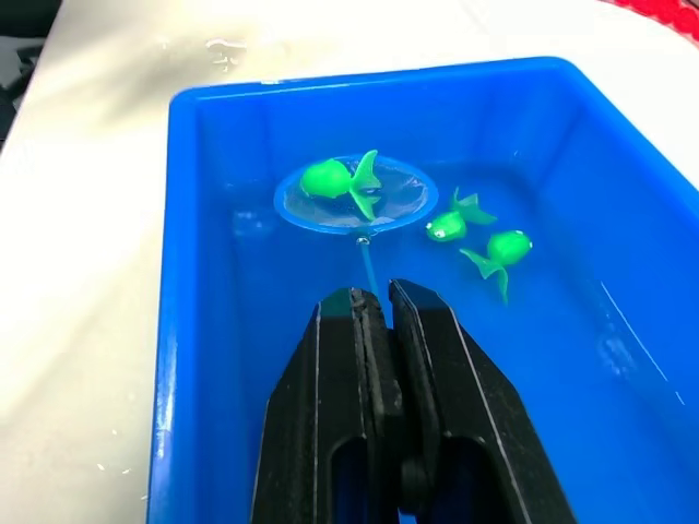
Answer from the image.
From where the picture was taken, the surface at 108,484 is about 17 centimeters away.
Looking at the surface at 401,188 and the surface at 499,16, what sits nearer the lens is the surface at 401,188.
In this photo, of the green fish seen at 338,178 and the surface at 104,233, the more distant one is the surface at 104,233.
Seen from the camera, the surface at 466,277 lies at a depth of 21 centimeters.
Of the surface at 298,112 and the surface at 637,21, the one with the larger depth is the surface at 637,21.
